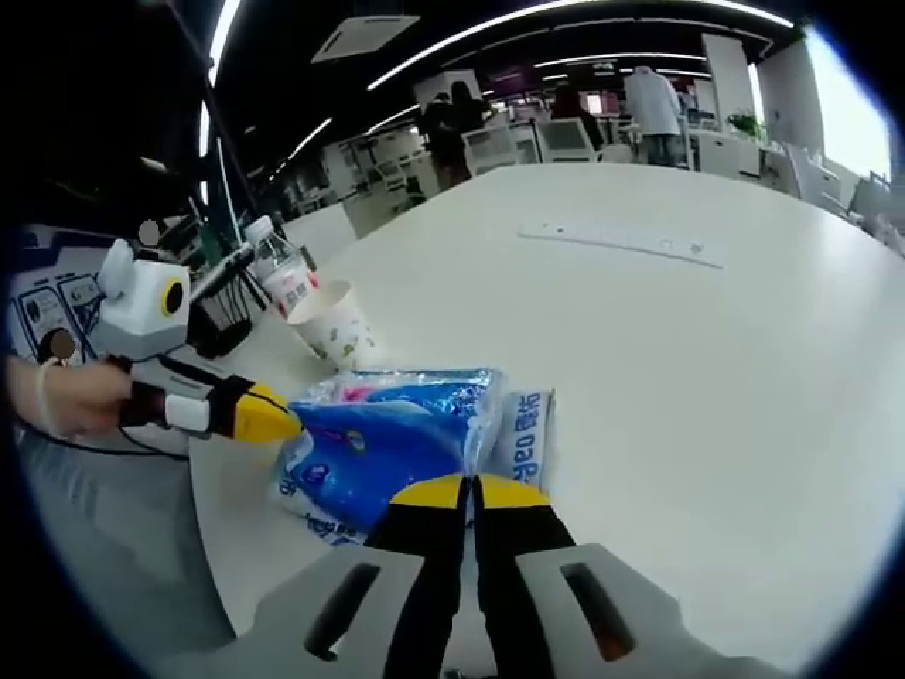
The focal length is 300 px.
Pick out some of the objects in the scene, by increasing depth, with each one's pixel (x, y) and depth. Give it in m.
white paper cup: [330, 318], 0.233 m
clear plastic bottle: [279, 266], 0.260 m
white power strip: [598, 234], 0.368 m
white office chair: [611, 153], 1.977 m
white office chair: [562, 140], 1.978 m
white office chair: [487, 149], 2.408 m
white office chair: [393, 176], 4.278 m

